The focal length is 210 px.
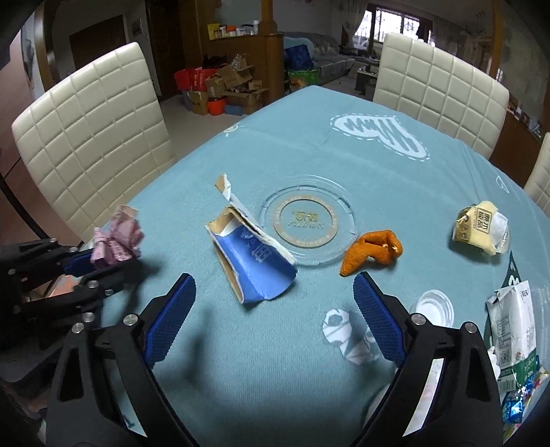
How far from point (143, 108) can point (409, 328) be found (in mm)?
617

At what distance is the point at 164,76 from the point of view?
2.449m

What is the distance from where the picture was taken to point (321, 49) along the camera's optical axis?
3.181 metres

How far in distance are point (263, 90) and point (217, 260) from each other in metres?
2.178

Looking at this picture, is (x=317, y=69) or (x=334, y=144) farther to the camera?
(x=317, y=69)

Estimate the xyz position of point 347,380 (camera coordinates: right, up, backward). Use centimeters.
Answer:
(4.6, -10.2, -10.1)

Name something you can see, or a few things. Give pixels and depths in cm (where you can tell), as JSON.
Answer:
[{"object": "small white cap", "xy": [435, 306], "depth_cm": 12.0}, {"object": "torn carton", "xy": [253, 261], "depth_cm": 14.6}, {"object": "pink wrapper", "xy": [117, 241], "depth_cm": 12.0}, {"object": "opened white-green milk pouch", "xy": [512, 327]}]

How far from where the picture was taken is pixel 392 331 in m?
0.066

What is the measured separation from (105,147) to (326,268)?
0.559m

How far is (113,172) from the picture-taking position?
1.412ft

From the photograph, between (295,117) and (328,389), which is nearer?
(328,389)

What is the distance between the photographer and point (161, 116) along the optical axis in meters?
0.465

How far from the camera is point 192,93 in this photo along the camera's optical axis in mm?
1965

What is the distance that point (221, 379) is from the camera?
0.340ft

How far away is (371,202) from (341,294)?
0.330ft

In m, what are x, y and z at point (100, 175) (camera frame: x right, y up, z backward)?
(-0.446, 0.116, -0.398)

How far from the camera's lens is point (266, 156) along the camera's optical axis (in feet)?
0.787
